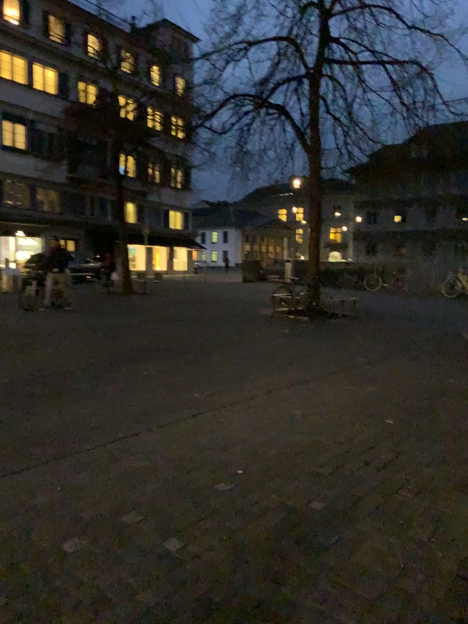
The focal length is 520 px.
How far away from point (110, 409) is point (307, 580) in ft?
8.70

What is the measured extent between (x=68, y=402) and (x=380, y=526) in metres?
2.95

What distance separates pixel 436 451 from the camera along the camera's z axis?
3662 millimetres

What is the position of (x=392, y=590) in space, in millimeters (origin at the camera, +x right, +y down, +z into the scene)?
(647, 1155, 2094)

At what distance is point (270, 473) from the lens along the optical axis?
3.20m

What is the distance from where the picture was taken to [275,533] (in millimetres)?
2484

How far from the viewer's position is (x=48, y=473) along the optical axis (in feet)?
10.1

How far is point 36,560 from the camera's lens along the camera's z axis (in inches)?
86.7

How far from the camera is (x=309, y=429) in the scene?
409cm

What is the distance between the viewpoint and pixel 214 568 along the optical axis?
2.19 m

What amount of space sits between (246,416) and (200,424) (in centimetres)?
45

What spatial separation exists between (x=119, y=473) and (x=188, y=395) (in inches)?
75.0

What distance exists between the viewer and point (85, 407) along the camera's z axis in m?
4.43

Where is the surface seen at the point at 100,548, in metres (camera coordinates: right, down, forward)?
(-0.59, 1.09, 2.31)

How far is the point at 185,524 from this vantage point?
2541mm

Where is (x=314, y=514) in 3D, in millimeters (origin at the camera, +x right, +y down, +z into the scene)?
(425, 1091, 2693)
